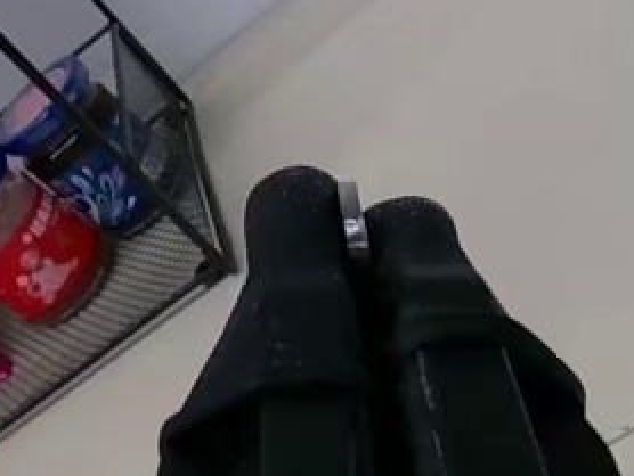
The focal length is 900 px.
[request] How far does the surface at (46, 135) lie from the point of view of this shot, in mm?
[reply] About 406 mm.
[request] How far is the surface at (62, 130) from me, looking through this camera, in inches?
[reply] Roughly 16.0 in from the viewpoint.
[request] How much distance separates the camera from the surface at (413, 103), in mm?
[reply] It's roughly 381 mm from the lens.
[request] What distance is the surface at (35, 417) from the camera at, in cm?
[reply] Roughly 39.5 cm.
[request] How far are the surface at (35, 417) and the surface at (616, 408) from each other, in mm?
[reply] approx 259 mm
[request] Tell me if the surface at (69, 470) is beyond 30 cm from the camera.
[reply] yes
